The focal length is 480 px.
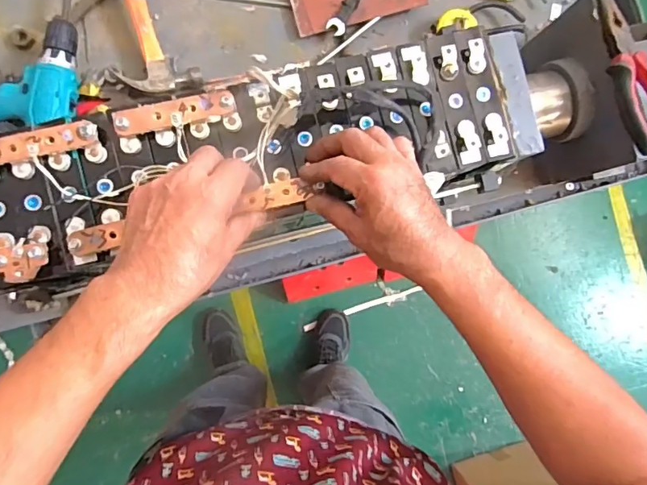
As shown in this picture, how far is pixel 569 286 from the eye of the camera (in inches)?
60.11

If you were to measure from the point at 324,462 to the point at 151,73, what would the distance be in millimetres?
592

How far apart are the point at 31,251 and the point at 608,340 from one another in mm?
1659

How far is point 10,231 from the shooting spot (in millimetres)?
424

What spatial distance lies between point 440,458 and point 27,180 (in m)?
1.428

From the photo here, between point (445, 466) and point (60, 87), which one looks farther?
point (445, 466)

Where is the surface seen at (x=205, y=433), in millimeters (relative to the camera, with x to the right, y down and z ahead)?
(-101, 163, 414)

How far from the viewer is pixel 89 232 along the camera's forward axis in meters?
0.418

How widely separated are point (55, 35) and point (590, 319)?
161.1cm

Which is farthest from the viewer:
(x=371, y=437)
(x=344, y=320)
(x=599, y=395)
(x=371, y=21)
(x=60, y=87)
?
(x=344, y=320)

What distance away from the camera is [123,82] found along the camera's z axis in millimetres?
711

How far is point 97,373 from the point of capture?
0.313 meters

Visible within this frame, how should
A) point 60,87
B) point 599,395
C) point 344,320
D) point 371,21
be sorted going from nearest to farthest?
point 599,395, point 60,87, point 371,21, point 344,320

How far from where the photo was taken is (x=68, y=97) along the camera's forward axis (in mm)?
660

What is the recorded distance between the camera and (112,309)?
1.056 ft

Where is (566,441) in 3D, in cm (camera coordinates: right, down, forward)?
(17.7, 14.4, 34.4)

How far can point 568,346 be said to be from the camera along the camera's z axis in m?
0.365

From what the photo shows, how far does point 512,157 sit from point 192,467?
40.4cm

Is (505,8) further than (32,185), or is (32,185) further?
(505,8)

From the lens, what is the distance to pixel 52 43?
0.667 meters

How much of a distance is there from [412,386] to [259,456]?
1.210 meters

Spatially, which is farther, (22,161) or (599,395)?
(22,161)

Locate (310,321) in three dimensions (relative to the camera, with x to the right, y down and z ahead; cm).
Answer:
(-3.7, 23.4, 142.8)
